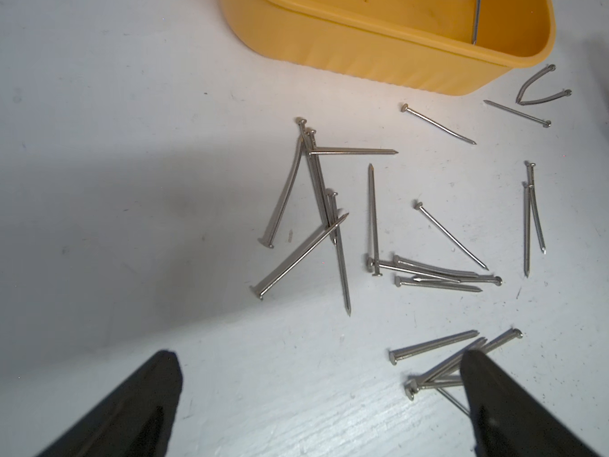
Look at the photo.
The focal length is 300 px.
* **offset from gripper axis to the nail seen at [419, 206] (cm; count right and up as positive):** 7.1, -2.1
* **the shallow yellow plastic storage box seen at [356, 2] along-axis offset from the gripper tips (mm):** 225
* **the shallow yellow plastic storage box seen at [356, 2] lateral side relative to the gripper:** right
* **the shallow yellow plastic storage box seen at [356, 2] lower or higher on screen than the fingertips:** higher
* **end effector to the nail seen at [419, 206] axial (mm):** 133
